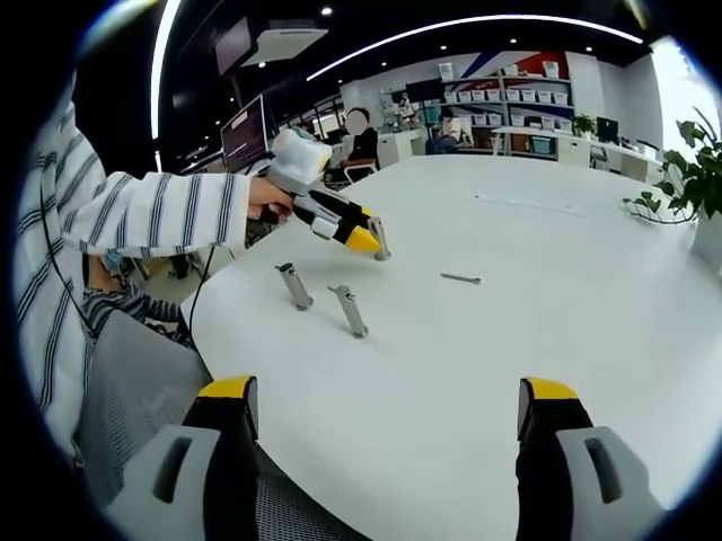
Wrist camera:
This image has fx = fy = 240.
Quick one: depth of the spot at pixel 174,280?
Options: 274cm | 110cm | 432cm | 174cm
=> 274cm
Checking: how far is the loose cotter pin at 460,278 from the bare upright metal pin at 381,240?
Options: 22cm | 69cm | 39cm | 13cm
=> 13cm
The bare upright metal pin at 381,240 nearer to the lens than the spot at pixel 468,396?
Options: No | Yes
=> No
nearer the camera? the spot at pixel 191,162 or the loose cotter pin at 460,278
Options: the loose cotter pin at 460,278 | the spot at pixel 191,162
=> the loose cotter pin at 460,278
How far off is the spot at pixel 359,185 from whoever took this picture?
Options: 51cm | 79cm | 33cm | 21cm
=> 79cm
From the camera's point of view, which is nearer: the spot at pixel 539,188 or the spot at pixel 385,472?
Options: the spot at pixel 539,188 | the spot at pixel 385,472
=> the spot at pixel 385,472
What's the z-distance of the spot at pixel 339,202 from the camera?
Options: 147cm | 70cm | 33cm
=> 33cm
